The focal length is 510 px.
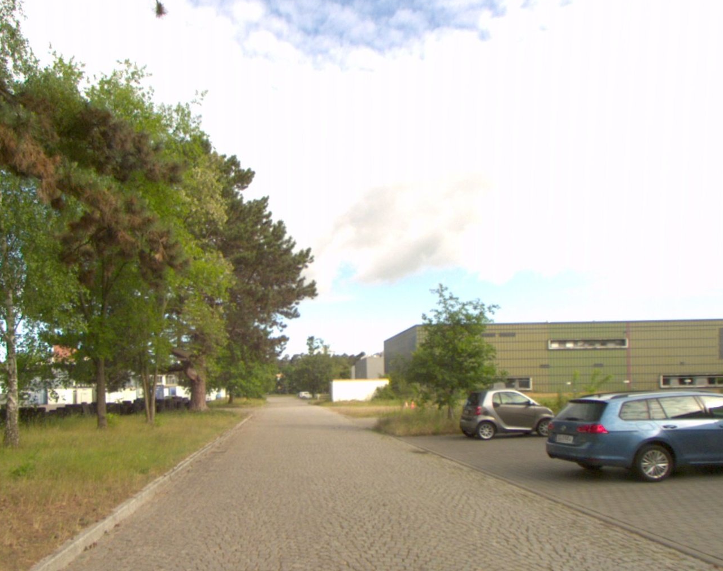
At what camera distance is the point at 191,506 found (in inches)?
275

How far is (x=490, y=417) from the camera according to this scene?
16.2m

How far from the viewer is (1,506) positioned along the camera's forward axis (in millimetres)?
5474

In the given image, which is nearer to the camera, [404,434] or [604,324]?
[404,434]

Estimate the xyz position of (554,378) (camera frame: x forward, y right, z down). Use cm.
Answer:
(7481, 2576, 1320)

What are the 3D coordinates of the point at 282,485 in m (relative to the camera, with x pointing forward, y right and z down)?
(8.56, -1.41, 3.51)

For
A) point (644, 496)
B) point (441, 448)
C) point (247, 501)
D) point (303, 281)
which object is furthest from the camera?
point (303, 281)

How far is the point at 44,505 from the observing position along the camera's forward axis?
556cm

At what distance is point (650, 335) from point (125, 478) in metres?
82.4

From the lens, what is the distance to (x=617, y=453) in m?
8.75

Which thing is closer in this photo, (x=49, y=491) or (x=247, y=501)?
(x=49, y=491)

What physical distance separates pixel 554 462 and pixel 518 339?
2674 inches

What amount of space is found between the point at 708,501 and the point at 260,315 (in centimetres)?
1716

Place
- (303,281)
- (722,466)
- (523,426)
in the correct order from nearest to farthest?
1. (722,466)
2. (523,426)
3. (303,281)

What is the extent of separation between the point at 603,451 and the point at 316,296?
83.7ft

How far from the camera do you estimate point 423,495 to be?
26.5 ft

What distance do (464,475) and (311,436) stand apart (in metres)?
8.98

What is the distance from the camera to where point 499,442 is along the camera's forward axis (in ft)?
53.6

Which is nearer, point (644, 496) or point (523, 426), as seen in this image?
point (644, 496)

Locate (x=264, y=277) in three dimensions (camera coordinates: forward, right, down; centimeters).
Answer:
(2397, -465, -36)

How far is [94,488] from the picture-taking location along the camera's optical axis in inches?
259

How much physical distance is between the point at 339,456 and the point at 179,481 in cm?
464

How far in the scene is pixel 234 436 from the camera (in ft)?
62.0
